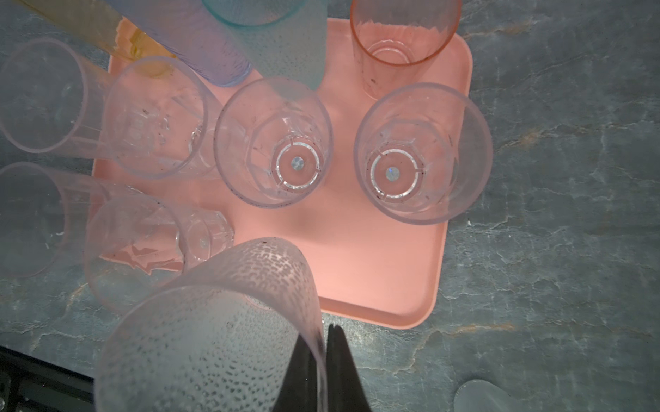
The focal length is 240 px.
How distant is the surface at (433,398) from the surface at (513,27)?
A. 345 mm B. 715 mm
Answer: A
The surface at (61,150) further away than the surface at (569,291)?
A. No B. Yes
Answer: A
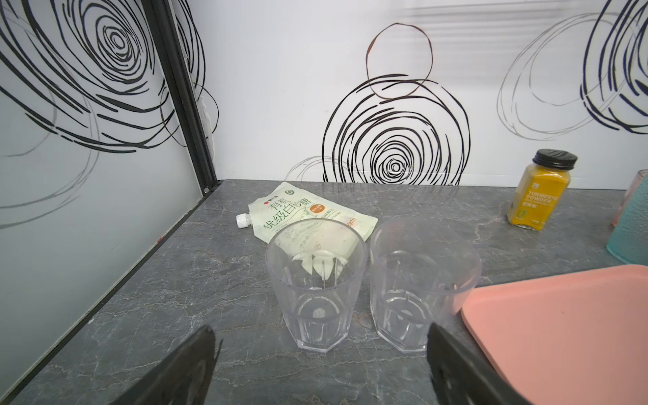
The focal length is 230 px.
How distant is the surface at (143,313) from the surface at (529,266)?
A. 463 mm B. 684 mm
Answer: A
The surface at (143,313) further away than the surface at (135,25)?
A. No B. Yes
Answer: A
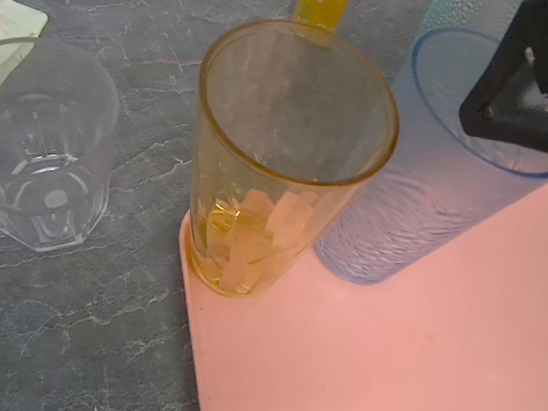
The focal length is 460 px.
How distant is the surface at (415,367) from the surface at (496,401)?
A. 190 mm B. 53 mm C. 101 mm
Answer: B
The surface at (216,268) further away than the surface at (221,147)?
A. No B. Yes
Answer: B
